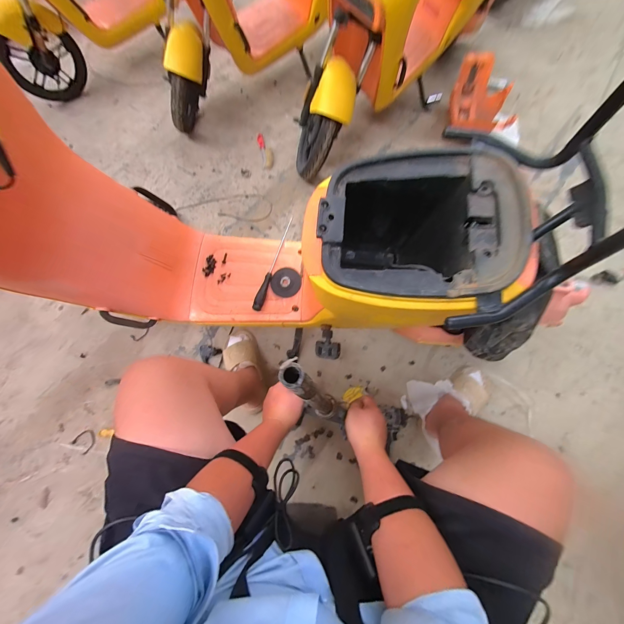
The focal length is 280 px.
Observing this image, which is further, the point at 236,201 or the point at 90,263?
the point at 236,201

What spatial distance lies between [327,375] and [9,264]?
797mm

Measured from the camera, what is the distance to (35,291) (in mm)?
483

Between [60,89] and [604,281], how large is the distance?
2.935 meters

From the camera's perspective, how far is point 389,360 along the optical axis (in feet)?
3.173

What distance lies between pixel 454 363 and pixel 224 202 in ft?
3.844

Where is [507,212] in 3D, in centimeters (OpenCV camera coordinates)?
(29.4, -15.0, 41.9)

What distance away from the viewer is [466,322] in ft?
1.285

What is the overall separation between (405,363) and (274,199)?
91.6 cm

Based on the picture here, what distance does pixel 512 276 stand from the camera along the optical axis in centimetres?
38.9

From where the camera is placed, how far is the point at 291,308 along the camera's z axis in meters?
0.779

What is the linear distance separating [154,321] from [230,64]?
2.067m

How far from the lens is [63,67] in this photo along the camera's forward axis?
1601mm

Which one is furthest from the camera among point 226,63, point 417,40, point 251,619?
point 226,63

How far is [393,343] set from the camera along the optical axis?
3.191 feet

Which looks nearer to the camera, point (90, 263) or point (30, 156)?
point (30, 156)

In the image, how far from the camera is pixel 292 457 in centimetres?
86.2

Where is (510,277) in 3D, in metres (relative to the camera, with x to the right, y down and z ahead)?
(0.277, -0.048, 0.388)

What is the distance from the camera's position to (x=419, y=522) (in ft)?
1.143

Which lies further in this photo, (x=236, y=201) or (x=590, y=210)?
(x=236, y=201)

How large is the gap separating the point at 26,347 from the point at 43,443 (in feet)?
1.164

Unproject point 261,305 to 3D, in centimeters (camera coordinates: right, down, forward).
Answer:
(-13.6, -1.8, 75.7)

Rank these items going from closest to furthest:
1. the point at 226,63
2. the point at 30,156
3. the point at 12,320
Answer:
the point at 30,156 < the point at 12,320 < the point at 226,63
